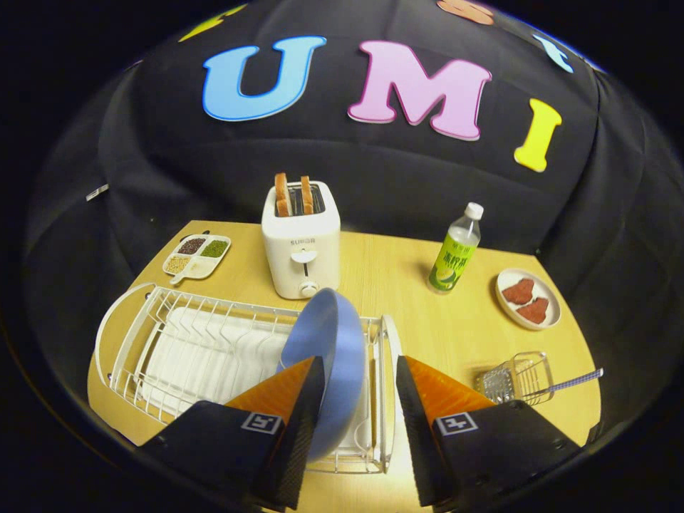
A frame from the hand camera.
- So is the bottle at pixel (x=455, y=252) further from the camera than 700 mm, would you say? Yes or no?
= no
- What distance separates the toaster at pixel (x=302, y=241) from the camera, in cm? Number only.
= 32.2
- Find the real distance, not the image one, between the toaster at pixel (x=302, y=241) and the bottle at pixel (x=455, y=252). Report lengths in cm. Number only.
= 25.4
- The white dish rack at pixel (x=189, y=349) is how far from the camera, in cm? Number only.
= 29.2
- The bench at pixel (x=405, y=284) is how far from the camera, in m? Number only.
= 0.461
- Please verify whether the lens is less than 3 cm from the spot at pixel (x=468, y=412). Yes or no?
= no
